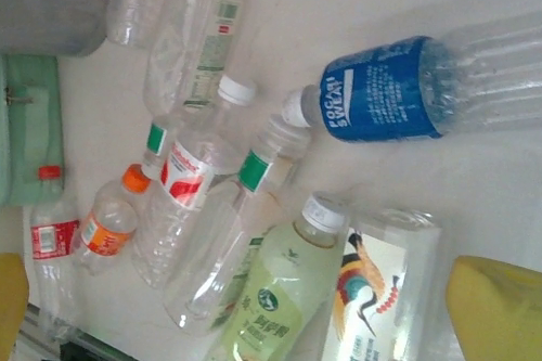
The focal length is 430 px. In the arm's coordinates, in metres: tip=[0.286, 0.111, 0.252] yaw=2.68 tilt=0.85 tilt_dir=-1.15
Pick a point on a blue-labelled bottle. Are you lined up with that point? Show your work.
Blue-labelled bottle: at (506, 74)
Spot straight below the gripper: (484, 184)
Offset right in the picture ~ 0.014 m
Offset up in the picture ~ 0.069 m
Picture right, in the arm's axes = (cos(yaw), sin(yaw)) = (cos(2.68), sin(2.68)) = (-0.895, 0.445)
Picture up, in the arm's axes = (-sin(yaw), cos(yaw)) = (-0.445, -0.895)
Move = offset right * picture right + offset up * picture up = 0.014 * (-0.895, 0.445) + 0.069 * (-0.445, -0.895) = (-0.043, -0.056) m
Goal = tip + move = (0.286, 0.111) + (-0.043, -0.056) = (0.243, 0.055) m
Length of the move = sqrt((-0.043)**2 + (-0.056)**2) = 0.071 m
Lined up (within 0.02 m)? 0.071 >= 0.02, so no
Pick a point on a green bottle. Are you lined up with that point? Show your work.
Green bottle: at (292, 279)
Spot straight below the gripper: (484, 184)
Offset right in the picture ~ -0.110 m
Offset up in the picture ~ -0.071 m
Picture right, in the arm's axes = (cos(yaw), sin(yaw)) = (cos(2.68), sin(2.68)) = (-0.895, 0.445)
Picture up, in the arm's axes = (-sin(yaw), cos(yaw)) = (-0.445, -0.895)
Move = offset right * picture right + offset up * picture up = -0.110 * (-0.895, 0.445) + (-0.071) * (-0.445, -0.895) = (0.130, 0.015) m
Goal = tip + move = (0.286, 0.111) + (0.130, 0.015) = (0.416, 0.126) m
Length of the move = sqrt(0.130**2 + 0.015**2) = 0.131 m
Lined up (within 0.02 m)? 0.131 >= 0.02, so no
